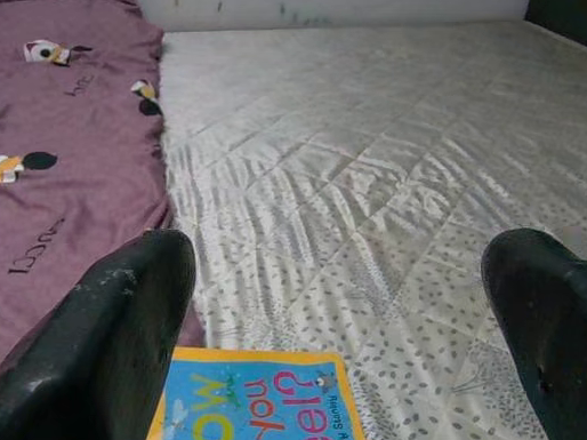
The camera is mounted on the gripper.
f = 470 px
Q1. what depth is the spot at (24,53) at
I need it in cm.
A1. Its depth is about 98.8 centimeters.

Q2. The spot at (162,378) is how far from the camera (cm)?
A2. Around 8.8 centimeters.

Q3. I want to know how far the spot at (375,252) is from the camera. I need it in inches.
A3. Roughly 23.0 inches from the viewpoint.

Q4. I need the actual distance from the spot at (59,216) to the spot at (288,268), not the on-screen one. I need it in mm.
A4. Straight line: 295 millimeters.

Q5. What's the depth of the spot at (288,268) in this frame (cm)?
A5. Close to 55.9 centimeters.

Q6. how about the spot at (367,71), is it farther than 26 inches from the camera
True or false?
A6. True

